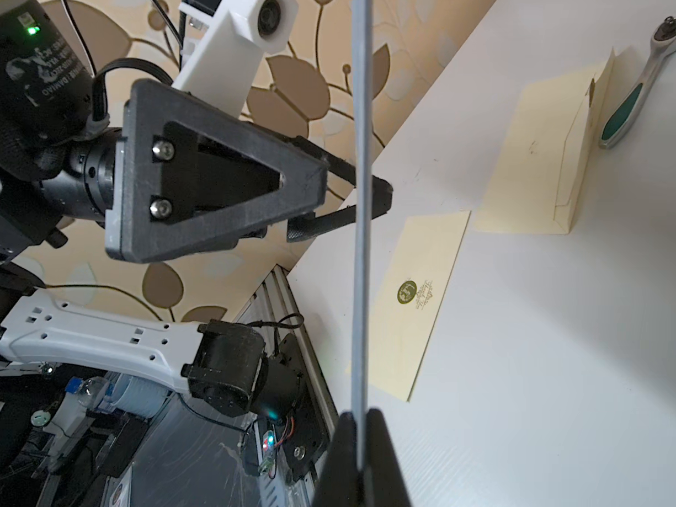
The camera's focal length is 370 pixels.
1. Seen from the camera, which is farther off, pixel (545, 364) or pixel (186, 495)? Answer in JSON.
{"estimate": "pixel (186, 495)"}
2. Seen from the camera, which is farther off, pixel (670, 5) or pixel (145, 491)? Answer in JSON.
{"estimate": "pixel (145, 491)"}
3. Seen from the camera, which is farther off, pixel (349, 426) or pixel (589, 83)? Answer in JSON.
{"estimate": "pixel (589, 83)"}
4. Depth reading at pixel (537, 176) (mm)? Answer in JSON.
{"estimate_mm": 391}
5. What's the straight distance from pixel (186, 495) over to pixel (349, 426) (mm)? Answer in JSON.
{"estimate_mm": 660}
